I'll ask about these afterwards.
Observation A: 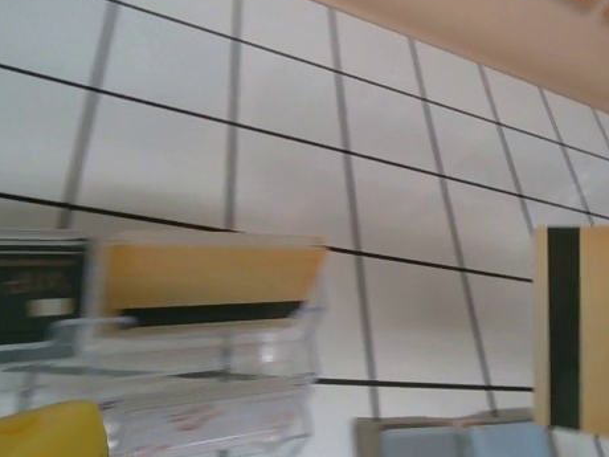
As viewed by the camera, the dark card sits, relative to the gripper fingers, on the left.
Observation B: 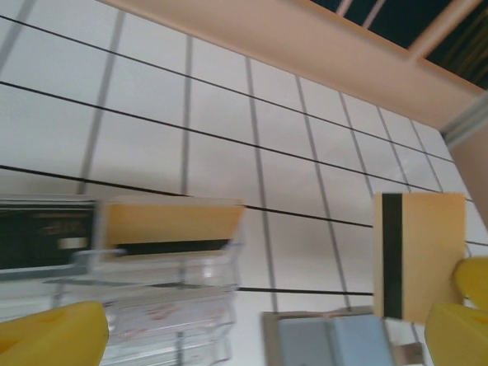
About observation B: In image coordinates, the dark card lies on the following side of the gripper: left.
